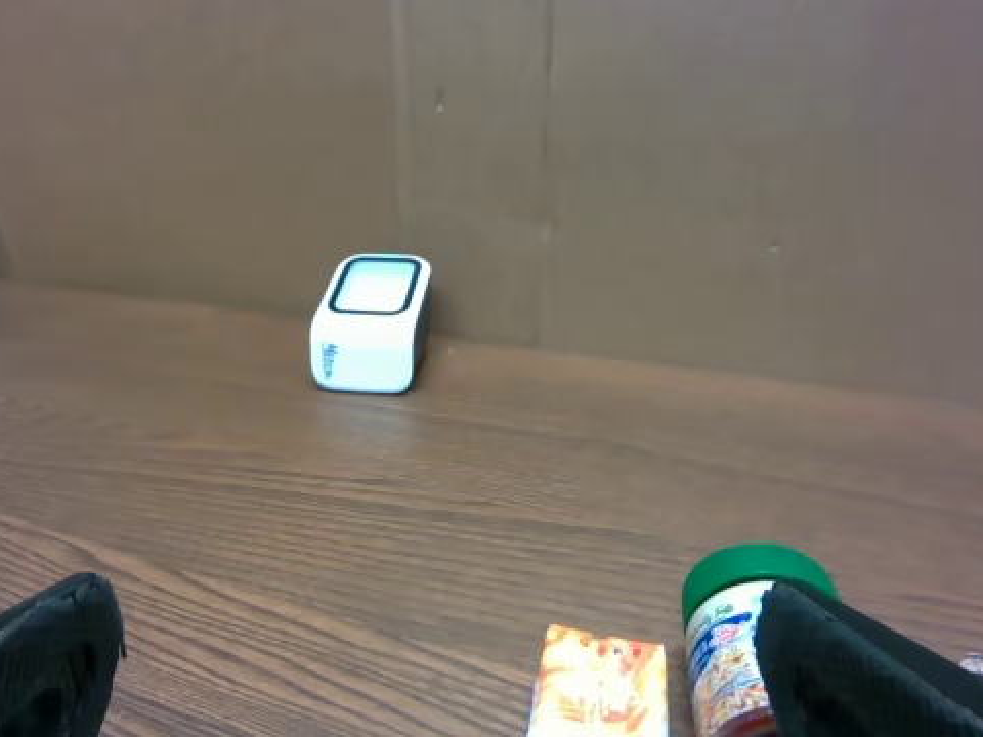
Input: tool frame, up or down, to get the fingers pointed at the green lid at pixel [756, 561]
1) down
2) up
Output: 1
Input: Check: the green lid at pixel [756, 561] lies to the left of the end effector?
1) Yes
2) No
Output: 2
